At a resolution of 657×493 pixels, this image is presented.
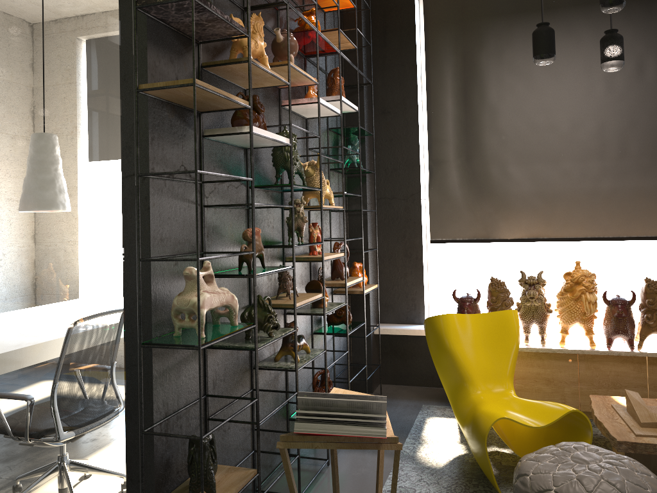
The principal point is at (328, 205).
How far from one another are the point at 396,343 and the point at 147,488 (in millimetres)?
3248

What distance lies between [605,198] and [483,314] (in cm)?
173

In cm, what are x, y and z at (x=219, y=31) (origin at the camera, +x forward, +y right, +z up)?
(260, -50, 80)

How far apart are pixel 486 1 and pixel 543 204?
1862 mm

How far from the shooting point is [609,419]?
335 cm

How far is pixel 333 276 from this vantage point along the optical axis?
4.25 m

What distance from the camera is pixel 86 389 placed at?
6.69 ft

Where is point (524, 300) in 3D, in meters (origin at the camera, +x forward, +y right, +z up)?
(4.33, 1.50, -0.72)

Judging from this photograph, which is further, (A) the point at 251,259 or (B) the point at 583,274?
(B) the point at 583,274

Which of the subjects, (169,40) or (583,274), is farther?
(583,274)

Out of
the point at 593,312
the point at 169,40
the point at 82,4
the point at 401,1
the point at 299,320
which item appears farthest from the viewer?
the point at 401,1

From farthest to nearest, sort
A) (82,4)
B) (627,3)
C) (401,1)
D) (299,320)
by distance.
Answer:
(401,1) → (627,3) → (299,320) → (82,4)

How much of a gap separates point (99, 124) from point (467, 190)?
363 cm

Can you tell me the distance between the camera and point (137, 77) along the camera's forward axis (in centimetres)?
226

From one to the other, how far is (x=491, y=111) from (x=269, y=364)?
3.07 meters

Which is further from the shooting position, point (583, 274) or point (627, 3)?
point (627, 3)

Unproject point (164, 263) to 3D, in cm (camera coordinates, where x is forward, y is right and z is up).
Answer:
(241, -70, -25)

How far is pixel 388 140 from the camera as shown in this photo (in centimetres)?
531

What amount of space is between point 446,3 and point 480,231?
2093 mm

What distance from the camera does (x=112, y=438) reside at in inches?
85.1

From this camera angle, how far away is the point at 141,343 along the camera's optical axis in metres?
2.23

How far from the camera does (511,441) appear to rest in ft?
12.0

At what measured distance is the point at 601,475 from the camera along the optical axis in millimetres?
2490
